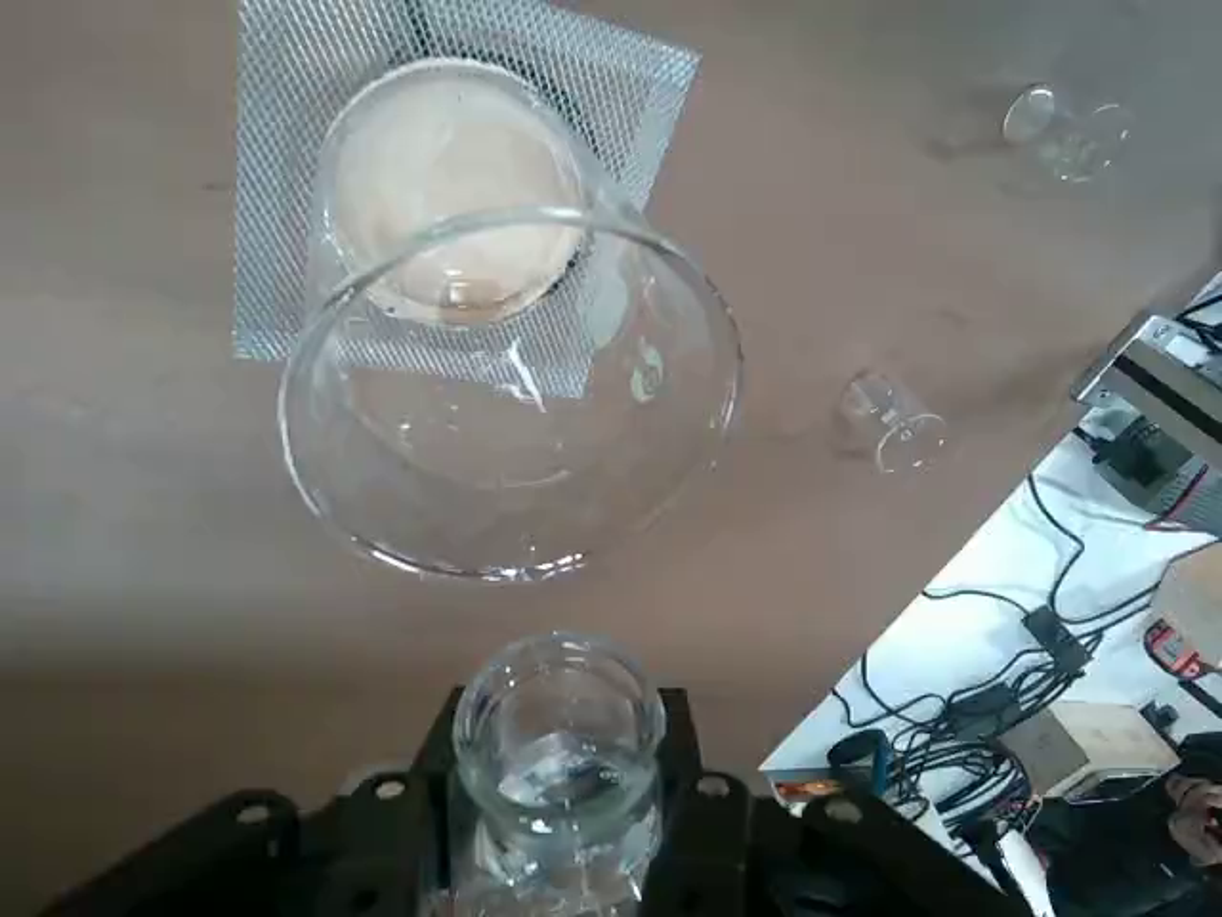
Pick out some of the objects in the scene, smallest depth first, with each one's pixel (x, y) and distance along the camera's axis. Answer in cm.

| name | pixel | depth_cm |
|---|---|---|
| silver wire mesh | [621, 90] | 22.4 |
| small glass beaker | [1070, 142] | 43.4 |
| small glass beaker | [879, 413] | 54.5 |
| black power adapter | [1066, 650] | 89.0 |
| black power adapter | [988, 711] | 95.2 |

